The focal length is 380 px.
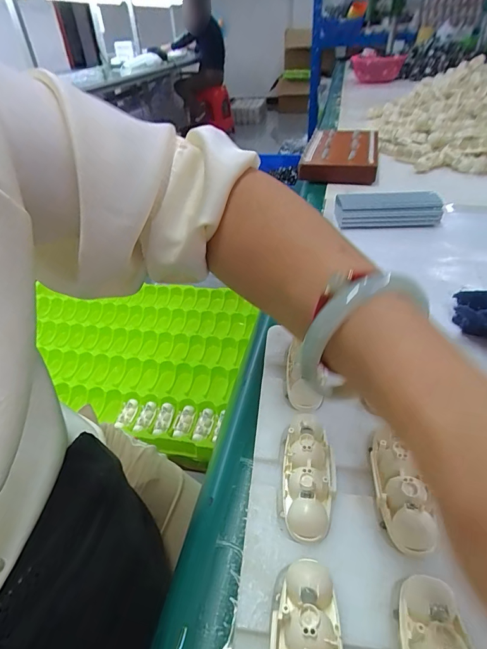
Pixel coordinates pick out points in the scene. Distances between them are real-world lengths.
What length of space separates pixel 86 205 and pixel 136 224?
2.6 centimetres

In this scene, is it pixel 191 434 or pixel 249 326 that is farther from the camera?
pixel 249 326

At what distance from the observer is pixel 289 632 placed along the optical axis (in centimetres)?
13.6

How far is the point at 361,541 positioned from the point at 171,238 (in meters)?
0.18

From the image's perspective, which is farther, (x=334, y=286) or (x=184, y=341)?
(x=184, y=341)

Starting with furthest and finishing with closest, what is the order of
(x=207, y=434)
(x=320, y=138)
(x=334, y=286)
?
(x=320, y=138) > (x=207, y=434) > (x=334, y=286)

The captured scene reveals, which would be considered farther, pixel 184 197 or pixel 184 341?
pixel 184 341

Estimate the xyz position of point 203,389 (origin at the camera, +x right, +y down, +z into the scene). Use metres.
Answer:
(-0.070, 0.114, 0.659)

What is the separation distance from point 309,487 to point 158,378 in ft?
1.74

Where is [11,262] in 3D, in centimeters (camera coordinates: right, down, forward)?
(-10.5, -2.8, 17.1)

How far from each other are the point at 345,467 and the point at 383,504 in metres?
0.03

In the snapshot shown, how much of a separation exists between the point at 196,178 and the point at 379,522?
0.668ft

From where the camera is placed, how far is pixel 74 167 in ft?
0.62

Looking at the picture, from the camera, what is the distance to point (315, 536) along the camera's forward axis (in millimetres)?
166

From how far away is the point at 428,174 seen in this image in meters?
0.61

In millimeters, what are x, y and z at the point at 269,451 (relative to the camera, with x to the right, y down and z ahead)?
(14, 70, 207)

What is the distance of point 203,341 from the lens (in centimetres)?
72.1

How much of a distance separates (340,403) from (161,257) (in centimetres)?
13.8

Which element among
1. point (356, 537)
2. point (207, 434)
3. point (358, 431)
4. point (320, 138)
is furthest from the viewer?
point (320, 138)

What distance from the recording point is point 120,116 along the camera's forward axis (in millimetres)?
213

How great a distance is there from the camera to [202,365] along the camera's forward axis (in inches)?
25.94

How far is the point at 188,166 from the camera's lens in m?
0.23

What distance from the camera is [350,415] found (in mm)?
220
